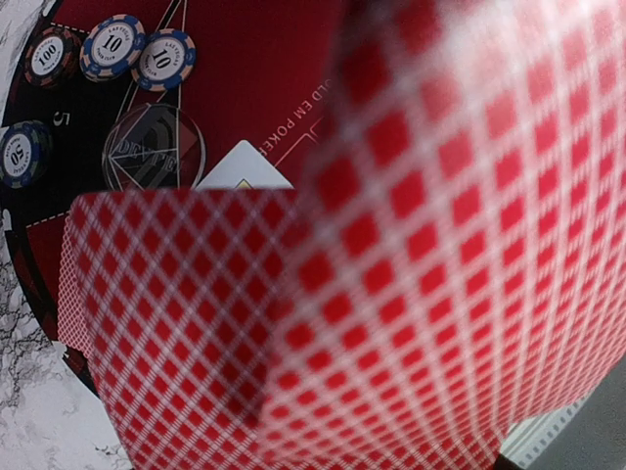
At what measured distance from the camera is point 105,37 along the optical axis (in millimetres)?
137

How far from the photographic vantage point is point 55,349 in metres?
0.172

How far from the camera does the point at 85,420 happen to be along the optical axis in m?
0.183

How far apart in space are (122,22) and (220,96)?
0.259 ft

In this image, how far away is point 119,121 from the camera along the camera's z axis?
15.5 centimetres

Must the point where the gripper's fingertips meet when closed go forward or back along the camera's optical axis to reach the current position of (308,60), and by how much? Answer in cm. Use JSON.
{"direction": "forward", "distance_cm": 7.5}

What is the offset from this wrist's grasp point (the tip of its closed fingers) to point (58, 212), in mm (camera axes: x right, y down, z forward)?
(-163, -71, 67)

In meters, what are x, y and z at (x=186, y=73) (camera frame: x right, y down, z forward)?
(-0.074, -0.093, 0.158)

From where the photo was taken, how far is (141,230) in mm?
32

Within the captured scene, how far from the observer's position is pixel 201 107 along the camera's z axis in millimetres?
165

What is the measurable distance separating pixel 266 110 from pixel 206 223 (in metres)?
0.155

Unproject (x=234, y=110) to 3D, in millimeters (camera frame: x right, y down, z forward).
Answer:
(-46, -72, 168)

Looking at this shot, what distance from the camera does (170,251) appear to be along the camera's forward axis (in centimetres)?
3.3

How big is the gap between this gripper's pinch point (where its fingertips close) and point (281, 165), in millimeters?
127

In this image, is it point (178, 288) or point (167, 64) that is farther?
point (167, 64)

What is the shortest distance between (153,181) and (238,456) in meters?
0.159

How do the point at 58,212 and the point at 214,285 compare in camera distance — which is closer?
the point at 214,285

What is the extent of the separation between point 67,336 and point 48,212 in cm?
8.2

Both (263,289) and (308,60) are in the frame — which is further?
(308,60)

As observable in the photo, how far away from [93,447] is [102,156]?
225mm

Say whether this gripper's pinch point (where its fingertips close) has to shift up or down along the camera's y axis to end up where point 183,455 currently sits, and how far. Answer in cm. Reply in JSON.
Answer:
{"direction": "up", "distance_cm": 2.2}

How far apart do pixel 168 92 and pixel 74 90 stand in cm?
6.7

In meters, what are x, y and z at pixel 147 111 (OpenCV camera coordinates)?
(-0.095, -0.072, 0.157)

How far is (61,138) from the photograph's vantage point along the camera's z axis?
15.4cm

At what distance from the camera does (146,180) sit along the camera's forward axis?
0.162m
